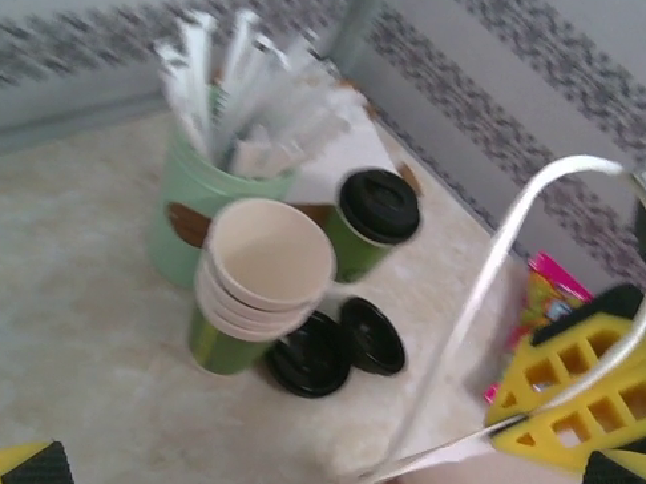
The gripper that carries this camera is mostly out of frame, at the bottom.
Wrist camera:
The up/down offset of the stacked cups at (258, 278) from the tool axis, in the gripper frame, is 11.7 centimetres down.
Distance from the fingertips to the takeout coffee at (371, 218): 39.6 centimetres.
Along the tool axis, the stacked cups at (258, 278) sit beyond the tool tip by 32.4 centimetres.
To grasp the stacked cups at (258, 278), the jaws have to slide left.
